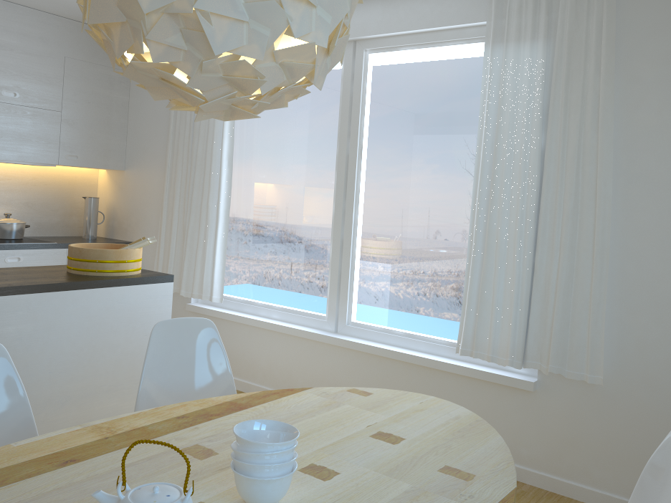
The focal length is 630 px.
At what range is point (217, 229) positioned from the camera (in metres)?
4.66

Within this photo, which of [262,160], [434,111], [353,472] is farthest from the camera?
[262,160]

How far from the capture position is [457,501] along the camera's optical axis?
1534mm

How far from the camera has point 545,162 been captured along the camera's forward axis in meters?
3.19

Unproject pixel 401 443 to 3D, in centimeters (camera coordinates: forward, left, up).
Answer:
(187, -19, -55)

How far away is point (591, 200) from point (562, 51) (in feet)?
2.53

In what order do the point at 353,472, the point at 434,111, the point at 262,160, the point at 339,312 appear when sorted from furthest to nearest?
1. the point at 262,160
2. the point at 339,312
3. the point at 434,111
4. the point at 353,472

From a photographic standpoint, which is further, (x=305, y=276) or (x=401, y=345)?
(x=305, y=276)

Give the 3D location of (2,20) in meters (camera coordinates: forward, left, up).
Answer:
(4.52, 2.41, 1.67)

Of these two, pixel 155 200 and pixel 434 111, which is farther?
pixel 155 200

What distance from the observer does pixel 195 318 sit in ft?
8.63

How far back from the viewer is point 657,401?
3.00m

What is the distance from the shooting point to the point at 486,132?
3389 millimetres

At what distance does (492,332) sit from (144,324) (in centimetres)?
182

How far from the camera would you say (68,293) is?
302 centimetres

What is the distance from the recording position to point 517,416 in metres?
3.42

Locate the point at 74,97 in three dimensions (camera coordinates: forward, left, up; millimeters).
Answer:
(5021, 2084, 1232)

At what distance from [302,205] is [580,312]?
6.62 feet

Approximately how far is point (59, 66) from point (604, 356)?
4.36 metres

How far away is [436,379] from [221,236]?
1.92 metres

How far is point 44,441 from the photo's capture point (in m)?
1.74

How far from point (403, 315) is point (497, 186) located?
1041 mm

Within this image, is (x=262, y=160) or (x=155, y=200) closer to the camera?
(x=262, y=160)
